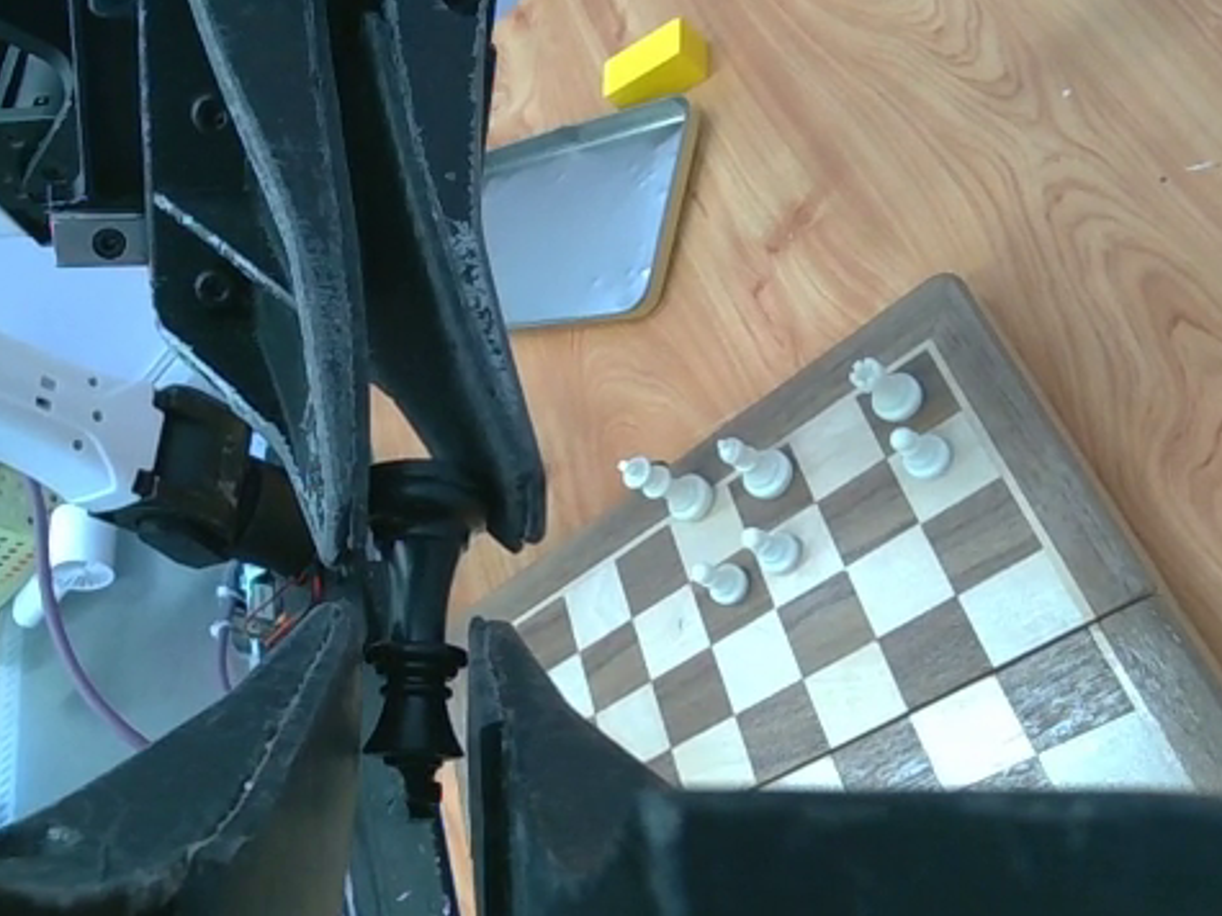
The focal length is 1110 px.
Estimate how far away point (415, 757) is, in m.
0.14
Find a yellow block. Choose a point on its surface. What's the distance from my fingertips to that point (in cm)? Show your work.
Where the fingertips would meet: at (410, 632), depth ≈ 14.9 cm
Yellow block: at (659, 65), depth ≈ 56.7 cm
Ahead = object depth − fingertip depth = 56.7 − 14.9 = 41.8 cm
Right of the fingertips ≈ 11.1 cm
Down from the fingertips ≈ -24.0 cm
Distance = √(ahead² + right² + down²) = √(41.8² + 11.1² + (-24.0)²) = 49.5 cm
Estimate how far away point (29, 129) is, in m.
0.28
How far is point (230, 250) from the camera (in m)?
0.17
